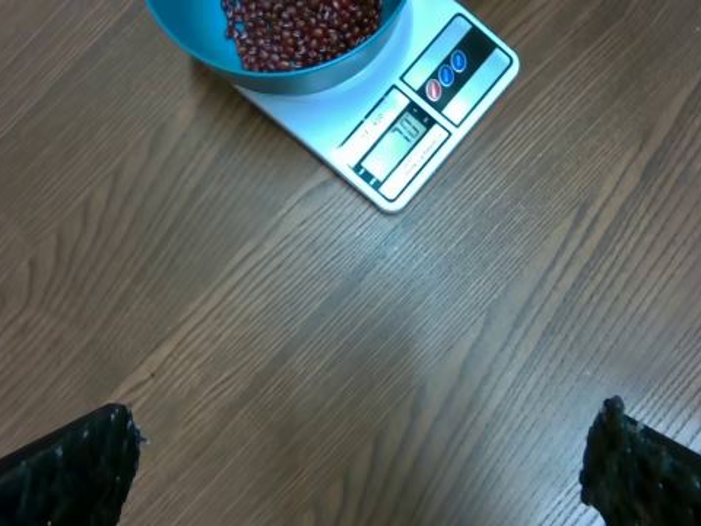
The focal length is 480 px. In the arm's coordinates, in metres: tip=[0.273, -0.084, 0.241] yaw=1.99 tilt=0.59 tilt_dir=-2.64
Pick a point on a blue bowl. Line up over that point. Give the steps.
Blue bowl: pixel (193, 21)
Going straight down, the gripper lands at: (385, 356)
Gap right in the image ≈ -0.126 m
Gap up in the image ≈ 0.217 m
Image right, in the arm's axes = (cos(yaw), sin(yaw)) = (cos(1.99), sin(1.99)) = (-0.407, 0.913)
Image up, in the arm's axes = (-sin(yaw), cos(yaw)) = (-0.913, -0.407)
Move = gap right * image right + gap up * image up = -0.126 * (-0.407, 0.913) + 0.217 * (-0.913, -0.407) = (-0.147, -0.203) m
New position = tip + move = (0.273, -0.084) + (-0.147, -0.203) = (0.126, -0.287) m
Length of the move = sqrt((-0.147)^2 + (-0.203)^2) = 0.251 m
Lined up before the move (within 0.02 m)? 0.251 >= 0.02, so no
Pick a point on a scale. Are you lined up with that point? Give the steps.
Scale: pixel (384, 124)
Going straight down, the gripper lands at: (385, 356)
Gap right in the image ≈ -0.001 m
Gap up in the image ≈ 0.165 m
Image right, in the arm's axes = (cos(yaw), sin(yaw)) = (cos(1.99), sin(1.99)) = (-0.407, 0.913)
Image up, in the arm's axes = (-sin(yaw), cos(yaw)) = (-0.913, -0.407)
Move = gap right * image right + gap up * image up = -0.001 * (-0.407, 0.913) + 0.165 * (-0.913, -0.407) = (-0.150, -0.068) m
New position = tip + move = (0.273, -0.084) + (-0.150, -0.068) = (0.123, -0.152) m
Length of the move = sqrt((-0.150)^2 + (-0.068)^2) = 0.165 m
Lined up (within 0.02 m)? 0.165 >= 0.02, so no
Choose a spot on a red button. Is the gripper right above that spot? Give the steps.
Red button: pixel (433, 88)
Going straight down, the gripper lands at: (385, 356)
Gap right in the image ≈ 0.033 m
Gap up in the image ≈ 0.193 m
Image right, in the arm's axes = (cos(yaw), sin(yaw)) = (cos(1.99), sin(1.99)) = (-0.407, 0.913)
Image up, in the arm's axes = (-sin(yaw), cos(yaw)) = (-0.913, -0.407)
Move = gap right * image right + gap up * image up = 0.033 * (-0.407, 0.913) + 0.193 * (-0.913, -0.407) = (-0.190, -0.048) m
New position = tip + move = (0.273, -0.084) + (-0.190, -0.048) = (0.083, -0.132) m
Length of the move = sqrt((-0.190)^2 + (-0.048)^2) = 0.196 m
Lined up (within 0.02 m)? 0.196 >= 0.02, so no
